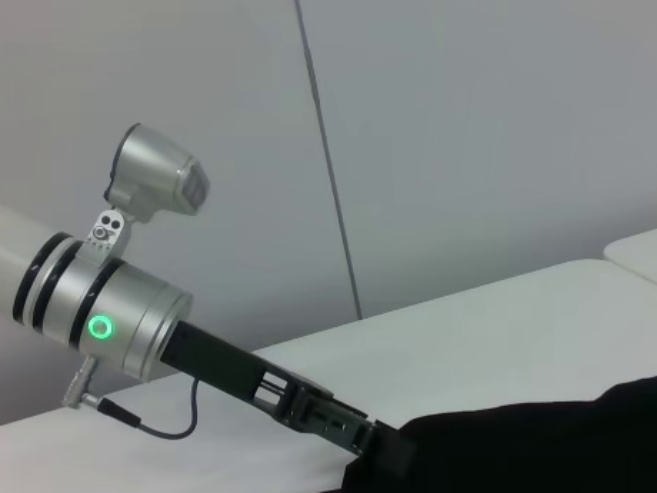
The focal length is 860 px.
What's the distance from my viewpoint to the pale wall at 510,92 (m)? Format: JSON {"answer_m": 0.759}
At what distance from the camera does pixel 47,152 appear (m)? Format: JSON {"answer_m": 0.696}
Depth estimate for pixel 220,220, please. [m] Format: JSON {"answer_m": 0.744}
Distance of pixel 243,160 from the lens (m)? Format: JSON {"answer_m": 0.731}
distance camera pixel 180,135
[m] Format: JSON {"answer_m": 0.713}
How far off is pixel 582,406 from whoever took this picture (m)? Format: JSON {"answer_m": 0.529}
